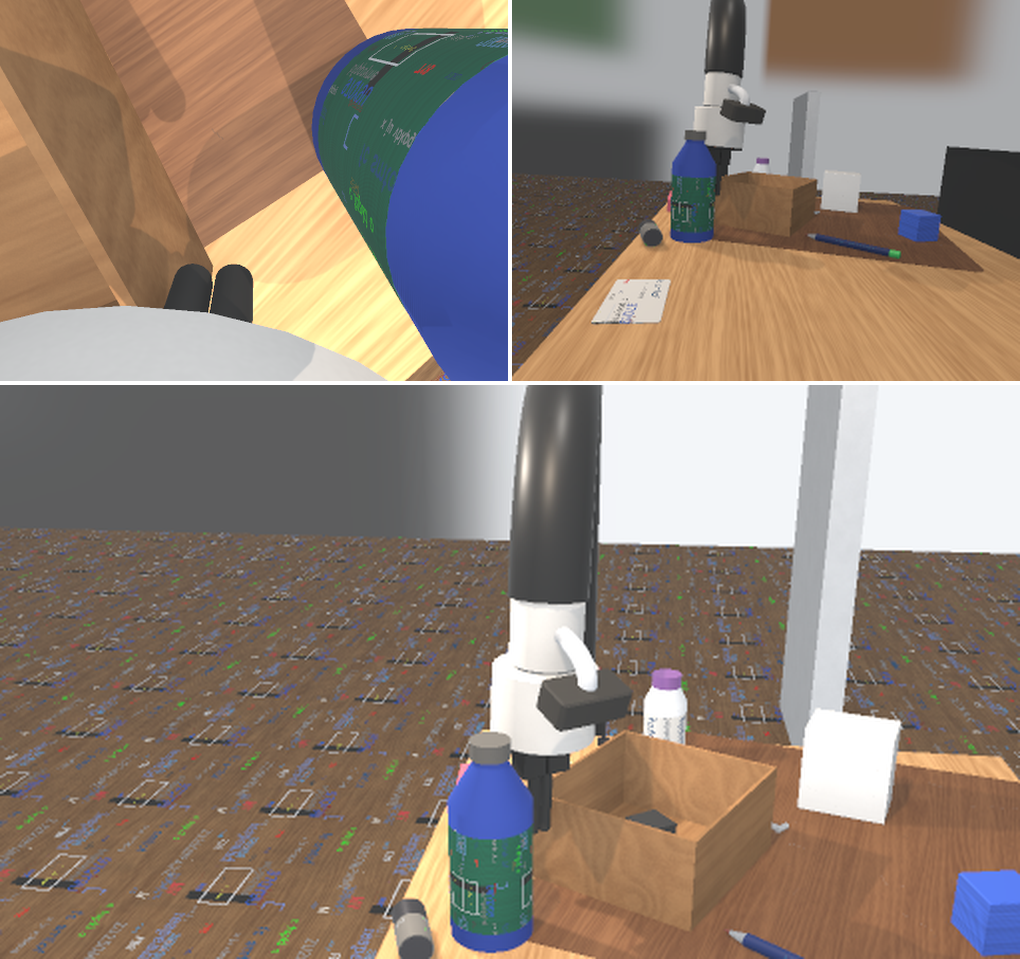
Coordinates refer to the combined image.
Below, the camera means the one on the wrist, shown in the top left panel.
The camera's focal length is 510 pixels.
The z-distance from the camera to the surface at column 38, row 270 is 18.5 centimetres.
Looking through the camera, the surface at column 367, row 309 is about 19.7 centimetres away.
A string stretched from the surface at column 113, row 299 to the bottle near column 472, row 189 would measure 15.4 centimetres.
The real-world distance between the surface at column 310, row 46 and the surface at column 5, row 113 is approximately 10.3 centimetres.
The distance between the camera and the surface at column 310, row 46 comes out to 16.6 centimetres.
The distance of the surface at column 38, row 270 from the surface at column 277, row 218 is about 8.9 centimetres.
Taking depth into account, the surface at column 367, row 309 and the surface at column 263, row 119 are 8.5 centimetres apart.
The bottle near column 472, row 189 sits 6.4 centimetres from the camera.
